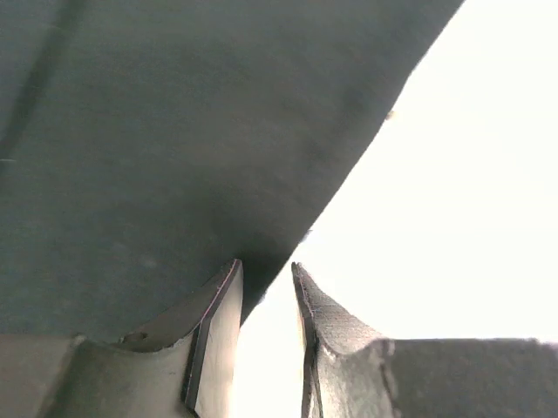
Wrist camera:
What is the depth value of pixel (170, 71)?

I'd estimate 11.3 centimetres.

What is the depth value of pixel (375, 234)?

I'd estimate 17.6 centimetres.

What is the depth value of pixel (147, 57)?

I'd estimate 11.0 centimetres.

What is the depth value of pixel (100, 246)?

I'd estimate 12.9 centimetres.

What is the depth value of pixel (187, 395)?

I'd estimate 6.1 centimetres.

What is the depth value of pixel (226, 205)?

I'd estimate 13.6 centimetres.

